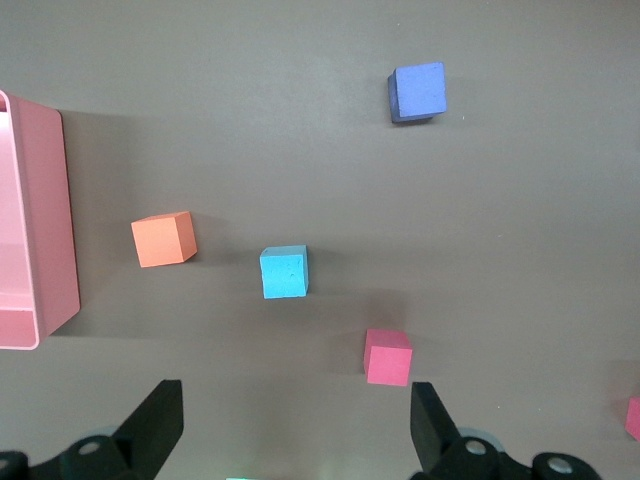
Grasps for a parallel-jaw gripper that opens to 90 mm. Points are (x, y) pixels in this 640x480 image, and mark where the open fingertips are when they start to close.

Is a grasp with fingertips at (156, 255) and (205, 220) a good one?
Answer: No

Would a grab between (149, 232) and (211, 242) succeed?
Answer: No

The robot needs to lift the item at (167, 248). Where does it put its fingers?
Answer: [[159, 209], [171, 266]]

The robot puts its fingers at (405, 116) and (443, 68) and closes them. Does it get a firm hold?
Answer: No

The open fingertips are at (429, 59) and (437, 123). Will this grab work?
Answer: Yes

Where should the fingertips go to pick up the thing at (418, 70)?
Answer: [[383, 109], [446, 81]]

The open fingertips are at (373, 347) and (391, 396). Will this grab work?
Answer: No

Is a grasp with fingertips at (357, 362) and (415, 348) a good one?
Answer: Yes

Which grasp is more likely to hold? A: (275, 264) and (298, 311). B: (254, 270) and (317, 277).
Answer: B

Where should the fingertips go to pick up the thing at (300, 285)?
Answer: [[258, 271], [312, 269]]

